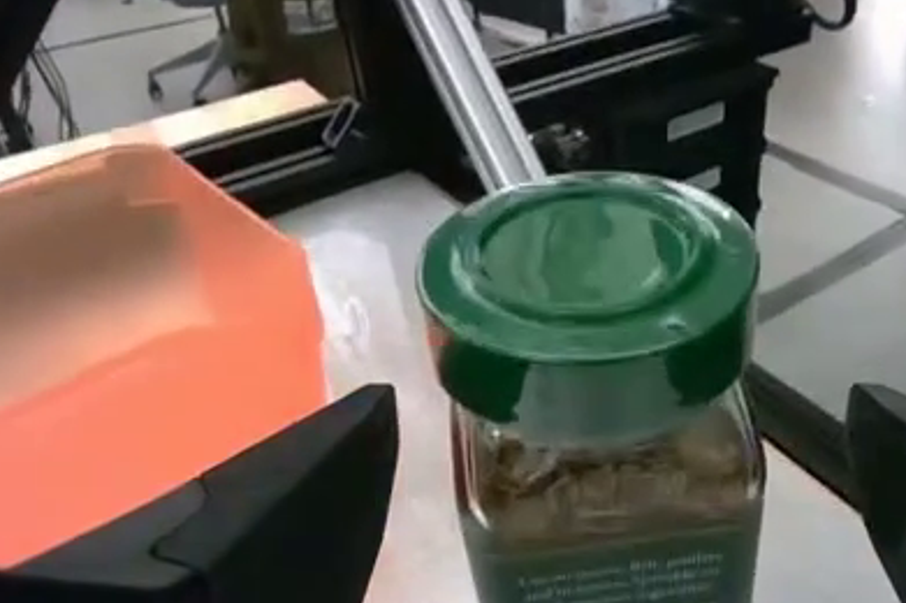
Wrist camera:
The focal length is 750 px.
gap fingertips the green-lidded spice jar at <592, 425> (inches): 0.8
